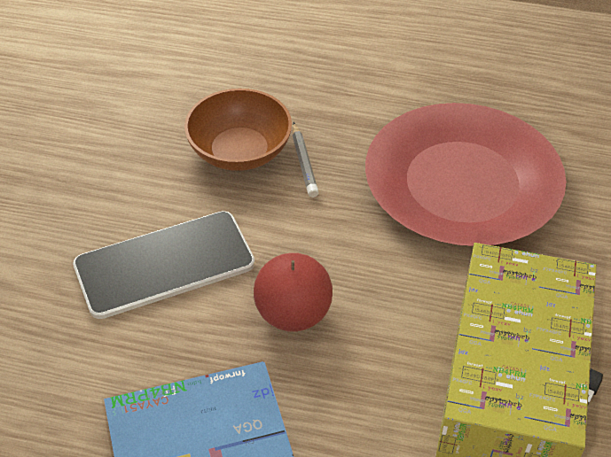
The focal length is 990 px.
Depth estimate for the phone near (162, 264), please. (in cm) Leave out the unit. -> 87.3
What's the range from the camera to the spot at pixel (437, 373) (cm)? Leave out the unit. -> 81.0
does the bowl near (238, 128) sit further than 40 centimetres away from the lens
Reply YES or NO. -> YES
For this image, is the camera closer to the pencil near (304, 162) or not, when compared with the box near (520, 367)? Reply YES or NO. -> NO
